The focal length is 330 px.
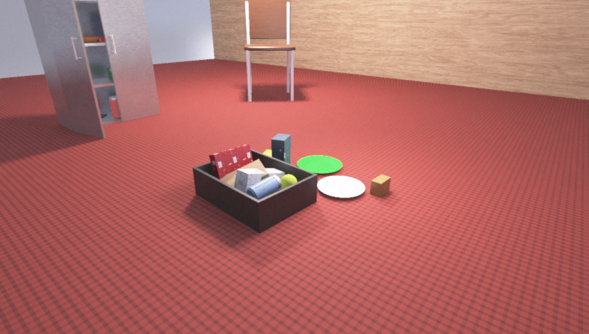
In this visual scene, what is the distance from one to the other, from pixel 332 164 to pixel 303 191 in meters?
0.457

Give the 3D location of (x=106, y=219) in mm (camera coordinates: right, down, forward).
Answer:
(-675, 188, 1191)

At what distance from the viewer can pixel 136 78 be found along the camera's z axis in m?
2.325

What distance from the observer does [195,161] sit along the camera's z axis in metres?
1.686

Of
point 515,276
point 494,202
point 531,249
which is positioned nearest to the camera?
point 515,276

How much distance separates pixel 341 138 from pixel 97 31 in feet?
6.073

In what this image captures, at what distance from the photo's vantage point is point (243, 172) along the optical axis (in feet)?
4.038

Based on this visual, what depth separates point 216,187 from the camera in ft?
4.049

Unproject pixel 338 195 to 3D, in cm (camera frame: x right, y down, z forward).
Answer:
(17.8, 11.7, 134.0)

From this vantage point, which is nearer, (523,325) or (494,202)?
(523,325)

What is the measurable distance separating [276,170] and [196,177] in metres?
0.324

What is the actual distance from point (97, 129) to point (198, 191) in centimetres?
107.7

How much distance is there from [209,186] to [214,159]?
0.125 metres

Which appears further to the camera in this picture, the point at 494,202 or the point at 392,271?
the point at 494,202

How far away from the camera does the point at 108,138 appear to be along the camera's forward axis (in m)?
2.012

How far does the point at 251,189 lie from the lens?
115.3cm

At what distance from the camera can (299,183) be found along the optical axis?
1204 millimetres

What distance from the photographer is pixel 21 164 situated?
1.635 m

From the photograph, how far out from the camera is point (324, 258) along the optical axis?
1005 mm

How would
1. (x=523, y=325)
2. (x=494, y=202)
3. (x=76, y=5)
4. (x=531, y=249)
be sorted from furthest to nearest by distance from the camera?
(x=76, y=5), (x=494, y=202), (x=531, y=249), (x=523, y=325)

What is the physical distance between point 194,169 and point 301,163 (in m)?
0.539

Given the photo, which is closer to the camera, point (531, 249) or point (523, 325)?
point (523, 325)

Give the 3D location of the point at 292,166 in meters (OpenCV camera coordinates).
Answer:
(-0.010, -0.001, 1.344)
